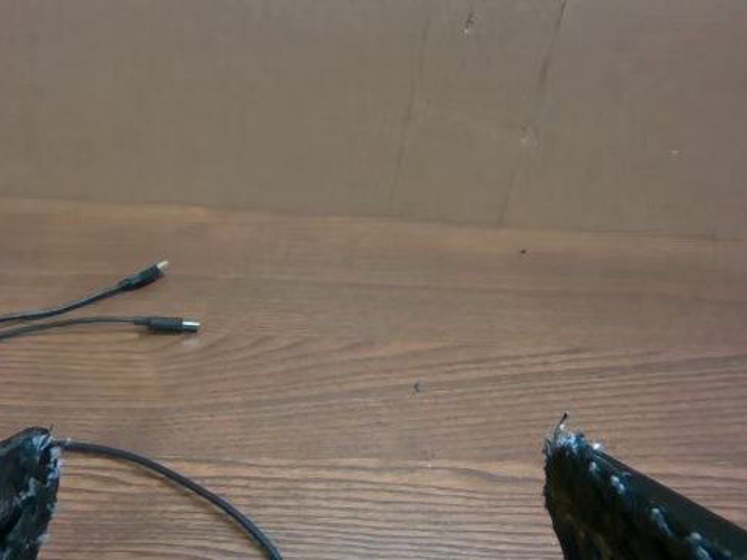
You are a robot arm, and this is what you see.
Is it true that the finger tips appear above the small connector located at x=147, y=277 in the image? no
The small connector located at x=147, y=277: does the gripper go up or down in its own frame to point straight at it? down
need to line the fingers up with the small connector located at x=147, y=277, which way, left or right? left
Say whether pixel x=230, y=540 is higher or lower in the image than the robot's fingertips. lower
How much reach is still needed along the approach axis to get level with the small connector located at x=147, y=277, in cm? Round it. about 34 cm
